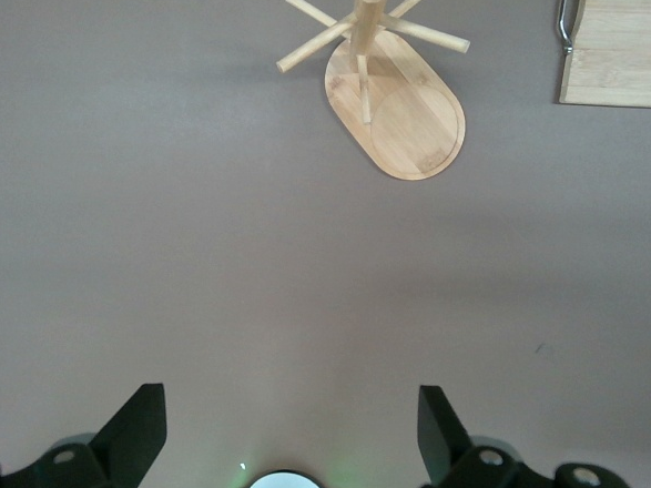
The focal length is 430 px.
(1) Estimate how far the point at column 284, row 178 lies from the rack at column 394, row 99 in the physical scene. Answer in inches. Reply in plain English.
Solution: Straight-line distance, the rack at column 394, row 99 to the point at column 284, row 178: 7.3 inches.
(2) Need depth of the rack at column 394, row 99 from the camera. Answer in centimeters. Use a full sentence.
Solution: The rack at column 394, row 99 appears at a camera distance of 58.4 centimeters.
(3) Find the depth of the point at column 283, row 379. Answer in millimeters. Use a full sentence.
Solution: Relative to the camera, the point at column 283, row 379 sits at a depth of 686 millimeters.
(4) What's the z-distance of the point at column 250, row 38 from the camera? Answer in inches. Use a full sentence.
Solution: The camera is separated from the point at column 250, row 38 by 22.9 inches.
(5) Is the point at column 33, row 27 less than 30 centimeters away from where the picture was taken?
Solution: no
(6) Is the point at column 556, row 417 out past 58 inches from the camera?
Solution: no
